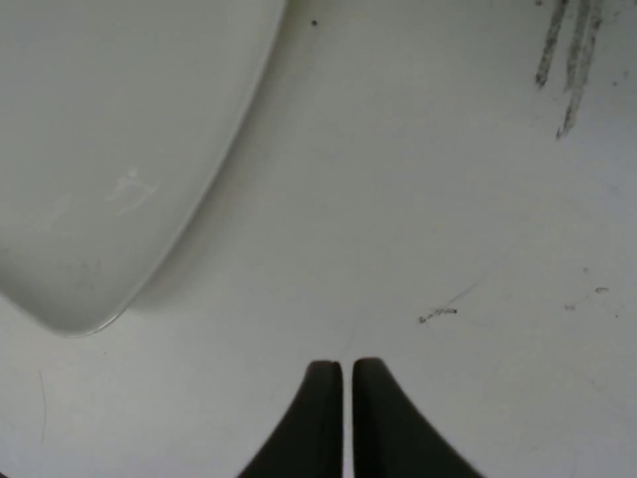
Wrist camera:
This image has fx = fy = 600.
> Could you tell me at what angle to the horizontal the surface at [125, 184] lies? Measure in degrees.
1 deg
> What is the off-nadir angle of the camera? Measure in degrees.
19 deg
